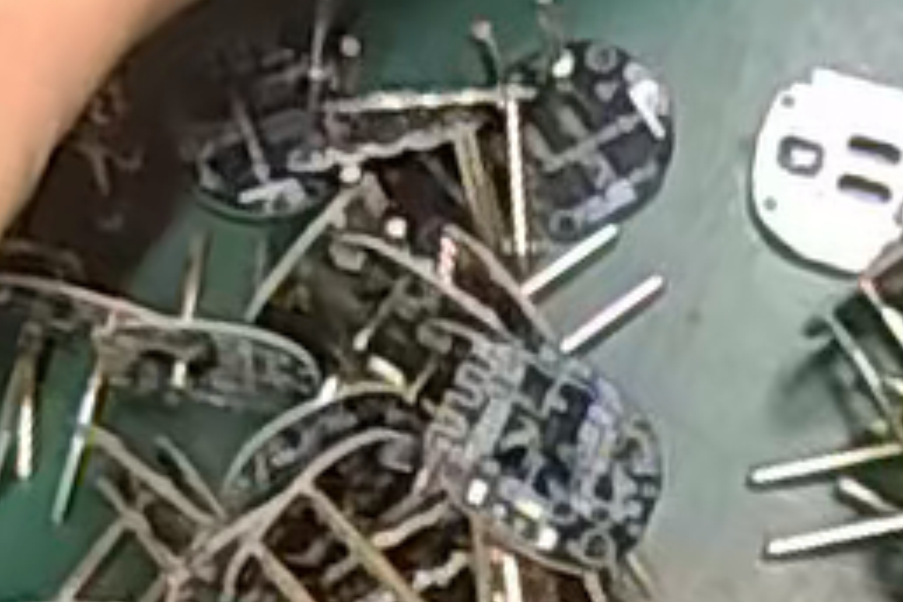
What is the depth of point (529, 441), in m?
0.213
